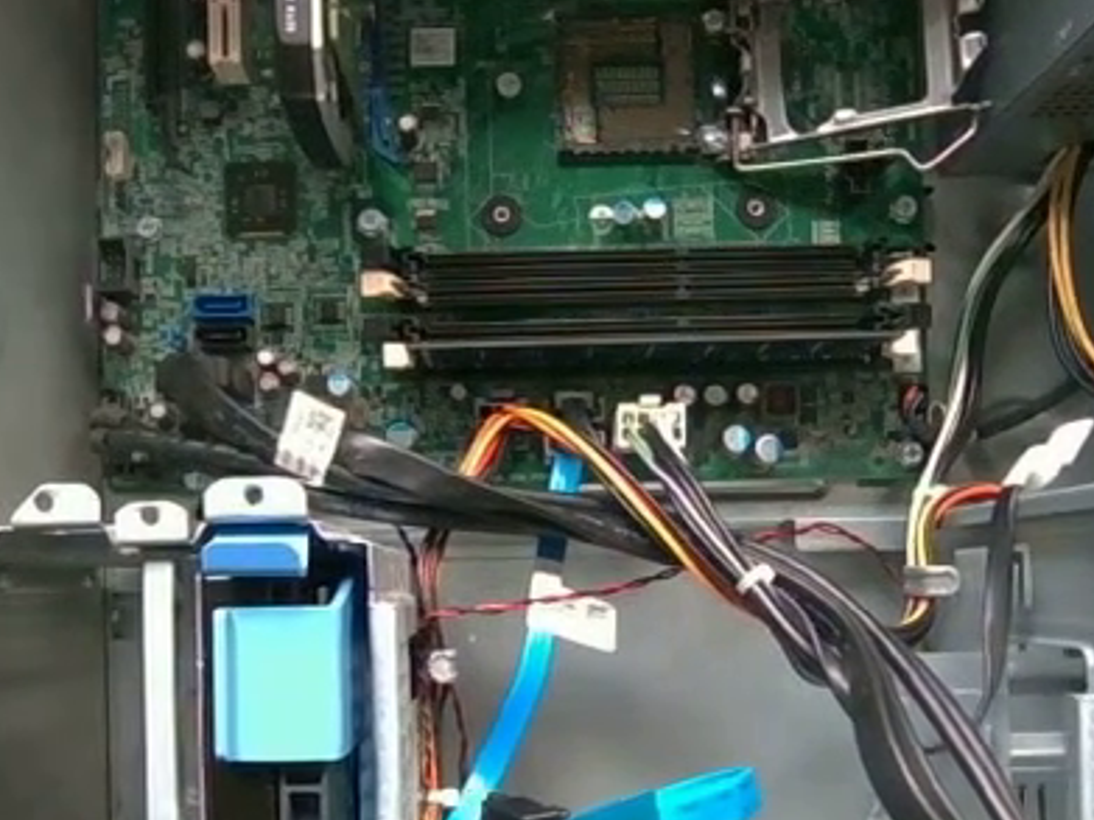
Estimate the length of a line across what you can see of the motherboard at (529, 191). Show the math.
Physical span: about 24.3 cm
Edges: (102, 191), (924, 191)
Span in pixels = 924 - 102 = 822 px
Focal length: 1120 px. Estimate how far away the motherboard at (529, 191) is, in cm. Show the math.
Depth = focal length * physical span / span in pixels = 1120 * 24.3 / 822 = 33.1 cm
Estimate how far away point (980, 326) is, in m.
0.320
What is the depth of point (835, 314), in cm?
31.9
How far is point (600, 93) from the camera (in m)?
0.325
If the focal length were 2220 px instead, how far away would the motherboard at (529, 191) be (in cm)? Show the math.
Depth = focal length * physical span / span in pixels = 2220 * 24.3 / 822 = 65.6 cm
